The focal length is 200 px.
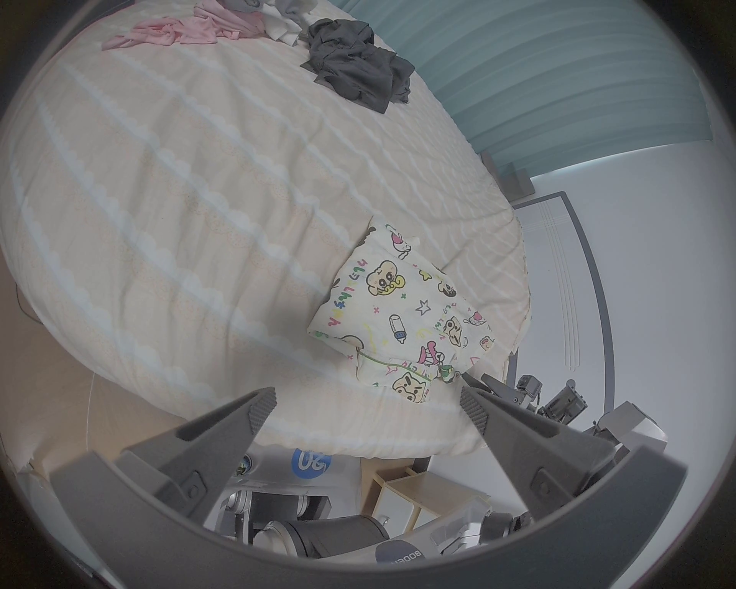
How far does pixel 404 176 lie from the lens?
36.7cm

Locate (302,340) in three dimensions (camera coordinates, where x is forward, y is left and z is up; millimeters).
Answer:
(199, 68, -48)

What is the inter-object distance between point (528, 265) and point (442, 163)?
783 millimetres

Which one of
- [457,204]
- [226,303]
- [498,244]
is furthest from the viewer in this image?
[498,244]

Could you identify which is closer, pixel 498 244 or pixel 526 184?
pixel 498 244

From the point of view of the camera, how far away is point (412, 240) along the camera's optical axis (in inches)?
13.59

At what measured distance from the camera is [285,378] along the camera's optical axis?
0.18m

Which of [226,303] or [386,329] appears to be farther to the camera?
[386,329]

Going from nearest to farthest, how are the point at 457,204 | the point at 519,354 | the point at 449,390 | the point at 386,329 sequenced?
the point at 386,329
the point at 449,390
the point at 457,204
the point at 519,354

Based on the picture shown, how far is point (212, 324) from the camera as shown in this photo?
0.477ft

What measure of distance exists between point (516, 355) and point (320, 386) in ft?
3.07

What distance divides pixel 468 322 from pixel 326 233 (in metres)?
0.27

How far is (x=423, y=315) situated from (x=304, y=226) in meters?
0.19

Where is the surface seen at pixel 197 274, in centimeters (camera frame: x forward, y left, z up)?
(14.1, 15.0, 1.7)

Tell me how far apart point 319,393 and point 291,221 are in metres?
0.20

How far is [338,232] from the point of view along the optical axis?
0.812ft

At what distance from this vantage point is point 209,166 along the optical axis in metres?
0.15

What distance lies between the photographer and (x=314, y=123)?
0.24 meters

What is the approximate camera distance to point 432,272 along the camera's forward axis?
276 mm

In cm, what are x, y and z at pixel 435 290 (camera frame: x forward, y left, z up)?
(26.7, -9.4, 0.6)

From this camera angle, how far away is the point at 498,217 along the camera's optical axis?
2.217ft

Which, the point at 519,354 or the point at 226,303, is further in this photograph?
the point at 519,354

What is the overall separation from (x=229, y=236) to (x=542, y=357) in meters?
1.09
